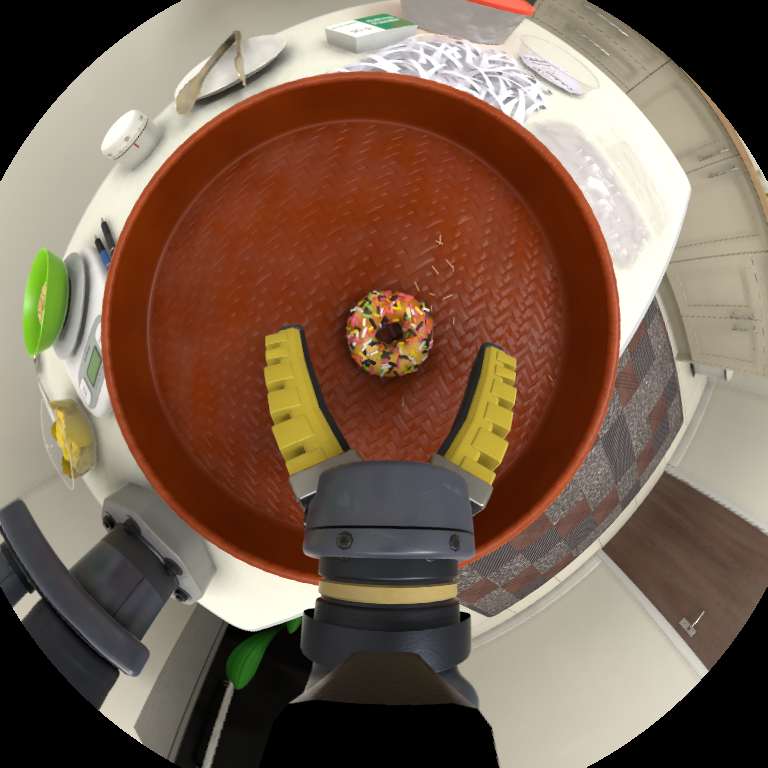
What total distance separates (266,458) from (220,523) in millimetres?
73

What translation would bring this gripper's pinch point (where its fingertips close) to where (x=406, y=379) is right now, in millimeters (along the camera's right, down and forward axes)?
(11, 8, 56)

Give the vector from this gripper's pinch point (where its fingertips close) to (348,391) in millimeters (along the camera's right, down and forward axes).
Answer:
(-28, 16, 56)

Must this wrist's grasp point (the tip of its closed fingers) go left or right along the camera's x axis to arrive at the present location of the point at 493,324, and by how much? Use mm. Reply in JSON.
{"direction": "right", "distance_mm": 74}

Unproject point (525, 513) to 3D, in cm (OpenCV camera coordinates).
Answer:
(10.4, 9.5, 15.7)

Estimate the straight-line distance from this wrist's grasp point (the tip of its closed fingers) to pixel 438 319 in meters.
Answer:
0.07

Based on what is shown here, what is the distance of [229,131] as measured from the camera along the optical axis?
0.361 ft

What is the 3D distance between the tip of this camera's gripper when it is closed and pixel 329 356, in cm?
6.6

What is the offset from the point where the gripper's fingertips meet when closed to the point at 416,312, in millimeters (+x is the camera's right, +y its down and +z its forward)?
(15, -31, 27)

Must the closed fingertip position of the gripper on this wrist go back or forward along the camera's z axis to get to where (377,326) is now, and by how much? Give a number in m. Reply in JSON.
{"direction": "forward", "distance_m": 0.033}

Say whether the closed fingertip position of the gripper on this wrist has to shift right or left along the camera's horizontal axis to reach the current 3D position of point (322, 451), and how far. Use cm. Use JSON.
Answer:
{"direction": "left", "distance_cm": 2.2}

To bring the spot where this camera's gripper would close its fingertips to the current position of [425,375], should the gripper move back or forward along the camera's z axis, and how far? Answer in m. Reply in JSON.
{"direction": "forward", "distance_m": 0.056}

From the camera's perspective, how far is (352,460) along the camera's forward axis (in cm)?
7.2

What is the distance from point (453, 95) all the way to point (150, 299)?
0.967 ft

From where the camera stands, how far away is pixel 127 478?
0.19m

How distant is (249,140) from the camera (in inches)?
5.07

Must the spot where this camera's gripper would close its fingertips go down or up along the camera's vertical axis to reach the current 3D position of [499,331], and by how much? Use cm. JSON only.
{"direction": "up", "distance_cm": 2.7}

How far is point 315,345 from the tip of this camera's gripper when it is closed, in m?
0.07

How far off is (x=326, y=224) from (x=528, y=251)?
0.501ft

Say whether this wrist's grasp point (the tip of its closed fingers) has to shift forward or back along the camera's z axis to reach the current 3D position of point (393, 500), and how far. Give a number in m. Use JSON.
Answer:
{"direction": "back", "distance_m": 0.068}
